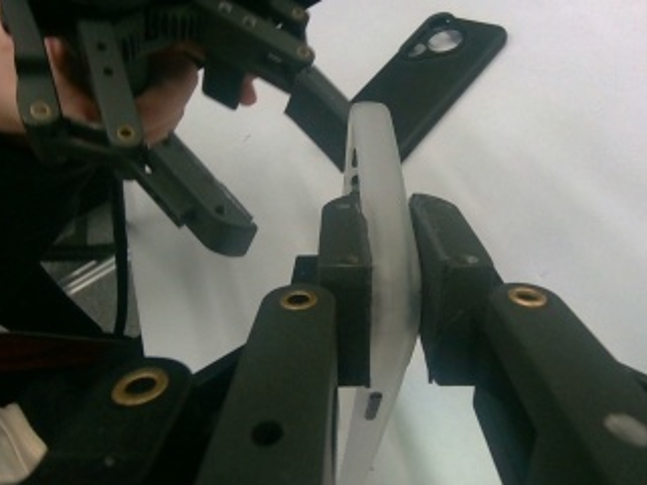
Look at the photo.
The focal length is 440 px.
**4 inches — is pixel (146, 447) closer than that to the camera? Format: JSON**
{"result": true}

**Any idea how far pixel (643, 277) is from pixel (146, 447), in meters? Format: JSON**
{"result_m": 0.249}

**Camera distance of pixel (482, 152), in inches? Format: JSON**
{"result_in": 11.7}

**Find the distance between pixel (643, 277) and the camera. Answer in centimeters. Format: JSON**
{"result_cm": 21.6}

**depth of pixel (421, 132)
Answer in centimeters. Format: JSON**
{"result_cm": 31.9}

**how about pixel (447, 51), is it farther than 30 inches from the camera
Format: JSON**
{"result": false}

